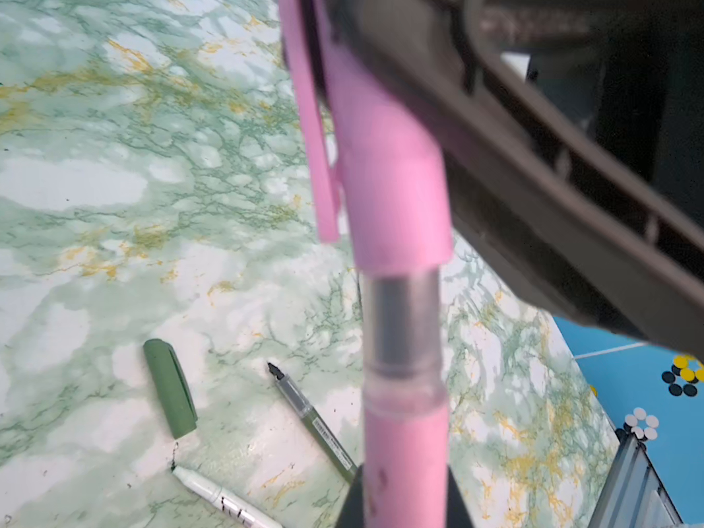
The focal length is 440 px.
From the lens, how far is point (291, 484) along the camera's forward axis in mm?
318

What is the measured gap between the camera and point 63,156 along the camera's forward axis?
1.032 feet

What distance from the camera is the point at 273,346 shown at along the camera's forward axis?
1.153ft

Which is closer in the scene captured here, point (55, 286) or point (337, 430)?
point (55, 286)

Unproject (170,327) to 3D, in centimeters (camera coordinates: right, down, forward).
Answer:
(-11.7, 3.8, 31.2)

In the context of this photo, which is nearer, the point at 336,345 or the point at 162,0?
the point at 336,345

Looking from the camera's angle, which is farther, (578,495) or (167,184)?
(578,495)

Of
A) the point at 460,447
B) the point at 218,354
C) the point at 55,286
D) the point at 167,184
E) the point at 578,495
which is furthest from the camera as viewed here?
the point at 578,495

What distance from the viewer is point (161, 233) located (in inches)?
13.15

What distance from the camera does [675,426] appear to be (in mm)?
614

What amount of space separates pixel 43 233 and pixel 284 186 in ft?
0.620

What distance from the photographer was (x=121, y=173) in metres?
0.334

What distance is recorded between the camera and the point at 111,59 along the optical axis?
1.205 feet

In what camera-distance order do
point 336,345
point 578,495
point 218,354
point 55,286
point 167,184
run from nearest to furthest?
point 55,286
point 218,354
point 167,184
point 336,345
point 578,495

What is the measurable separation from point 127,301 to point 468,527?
0.282 meters

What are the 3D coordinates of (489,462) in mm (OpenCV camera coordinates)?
(139, 183, 441)

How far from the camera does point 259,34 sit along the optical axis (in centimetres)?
49.6

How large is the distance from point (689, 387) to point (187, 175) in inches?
27.18

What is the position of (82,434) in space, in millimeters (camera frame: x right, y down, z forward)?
(-142, 84, 263)

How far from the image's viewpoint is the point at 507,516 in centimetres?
42.7

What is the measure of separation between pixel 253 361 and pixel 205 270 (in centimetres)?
7.2

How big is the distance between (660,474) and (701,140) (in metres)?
0.770

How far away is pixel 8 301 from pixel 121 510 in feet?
0.401
